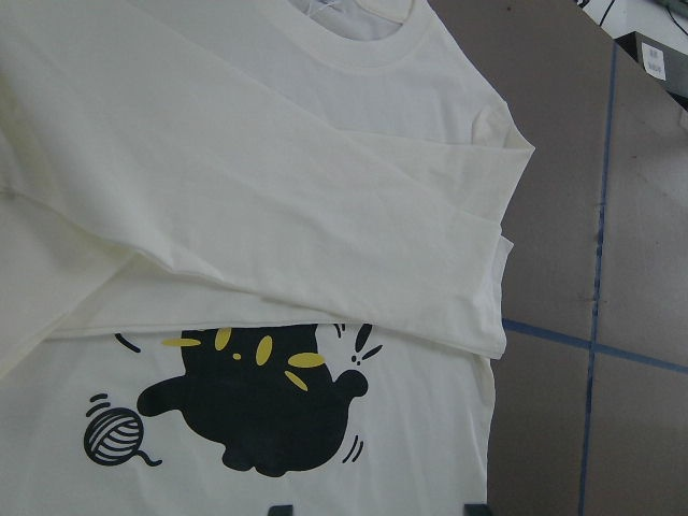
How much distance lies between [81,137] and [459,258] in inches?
12.37

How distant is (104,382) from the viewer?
0.28 meters

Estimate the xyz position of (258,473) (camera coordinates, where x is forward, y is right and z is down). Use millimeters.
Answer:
(328, -56, 139)

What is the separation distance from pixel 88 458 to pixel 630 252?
649 millimetres

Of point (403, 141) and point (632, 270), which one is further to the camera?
point (632, 270)

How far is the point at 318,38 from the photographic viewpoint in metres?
0.37

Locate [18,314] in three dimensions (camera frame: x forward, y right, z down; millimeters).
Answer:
(252, -165, 27)

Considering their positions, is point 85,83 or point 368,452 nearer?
point 85,83

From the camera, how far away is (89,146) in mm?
277

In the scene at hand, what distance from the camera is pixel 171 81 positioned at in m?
0.31

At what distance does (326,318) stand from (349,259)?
4.9 cm

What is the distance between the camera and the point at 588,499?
56.3 centimetres

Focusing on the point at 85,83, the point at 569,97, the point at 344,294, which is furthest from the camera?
the point at 569,97

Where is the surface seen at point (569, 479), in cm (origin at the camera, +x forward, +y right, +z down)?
(54.2, 24.4, 23.8)

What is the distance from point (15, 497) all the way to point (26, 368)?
6.4cm

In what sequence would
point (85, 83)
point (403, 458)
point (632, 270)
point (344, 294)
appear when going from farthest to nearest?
point (632, 270) → point (403, 458) → point (344, 294) → point (85, 83)

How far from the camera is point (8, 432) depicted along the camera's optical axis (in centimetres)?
24.9

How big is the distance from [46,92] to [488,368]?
0.40 m

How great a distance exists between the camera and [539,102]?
0.54 meters

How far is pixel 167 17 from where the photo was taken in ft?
1.01

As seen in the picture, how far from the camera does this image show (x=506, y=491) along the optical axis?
478 millimetres

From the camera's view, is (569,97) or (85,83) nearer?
(85,83)

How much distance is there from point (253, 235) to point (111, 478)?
6.43 inches
